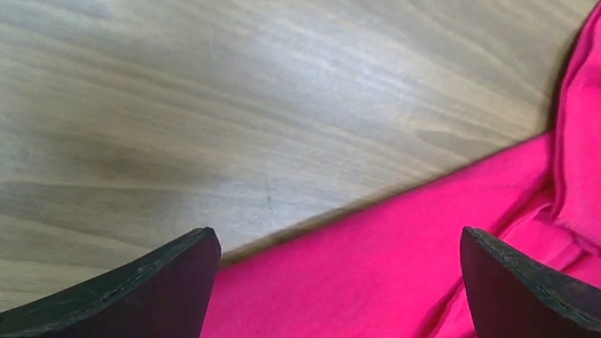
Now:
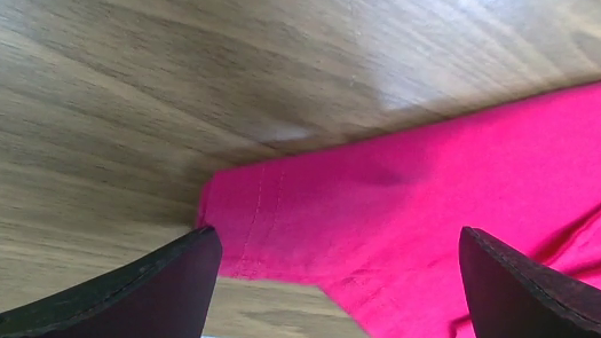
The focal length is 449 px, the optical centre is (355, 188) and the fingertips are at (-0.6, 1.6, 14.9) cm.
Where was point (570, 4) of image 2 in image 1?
[407, 114]
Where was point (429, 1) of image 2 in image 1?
[309, 136]
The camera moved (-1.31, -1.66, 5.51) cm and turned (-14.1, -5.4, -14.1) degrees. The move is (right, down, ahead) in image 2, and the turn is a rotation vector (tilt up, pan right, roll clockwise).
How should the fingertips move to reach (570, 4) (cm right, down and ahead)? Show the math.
In image 1: (407, 114)
Lens distortion: small
Without the rotation = (407, 114) rotated by (14.1, 5.4, 14.1) degrees = (488, 14)
Parallax in x = 488 - 570 = -82 px
Pixels from centre = 488 - 355 = 133 px
Depth = (focal length * move right - pixels from centre * move ahead) / parallax = (449 * (-1.31) - 133 * 5.51) / (-82) = (-588.19 - 732.83) / (-82) = -1321.02 / (-82) = 16.1 cm
Right of the camera = (x - centre x) * depth / focal length = (570 - 355) * 16.1 / 449 = 7.7 cm
Down from the camera = (y - centre y) * depth / focal length = (4 - 188) * 16.1 / 449 = -6.6 cm
Offset = (right, down, depth) - fingertips = (7.7, -6.6, 16.1) - (-0.6, 1.6, 14.9) = (8.3, -8.2, 1.2) cm
Between the fingers? no
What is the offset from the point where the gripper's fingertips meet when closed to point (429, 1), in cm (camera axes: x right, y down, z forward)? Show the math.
In image 1: (309, 136)
Lens distortion: small
Without the rotation = (309, 136) rotated by (14.1, 5.4, 14.1) degrees = (379, 15)
Parallax in x = 379 - 429 = -50 px
Pixels from centre = 379 - 355 = 24 px
Depth = (focal length * move right - pixels from centre * move ahead) / parallax = (449 * (-1.31) - 24 * 5.51) / (-50) = (-588.19 - 132.24) / (-50) = -720.43 / (-50) = 14.4 cm
Right of the camera = (x - centre x) * depth / focal length = (429 - 355) * 14.4 / 449 = 2.4 cm
Down from the camera = (y - centre y) * depth / focal length = (1 - 188) * 14.4 / 449 = -6.0 cm
Offset = (right, down, depth) - fingertips = (2.4, -6.0, 14.4) - (-0.6, 1.6, 14.9) = (3.0, -7.6, -0.5) cm
Between the fingers? no
